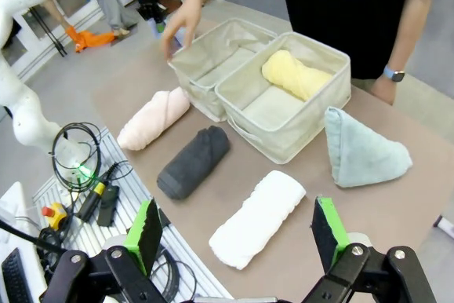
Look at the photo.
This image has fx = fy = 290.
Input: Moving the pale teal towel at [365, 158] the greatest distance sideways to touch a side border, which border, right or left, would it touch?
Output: left
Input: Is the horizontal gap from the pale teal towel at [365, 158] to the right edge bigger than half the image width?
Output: no
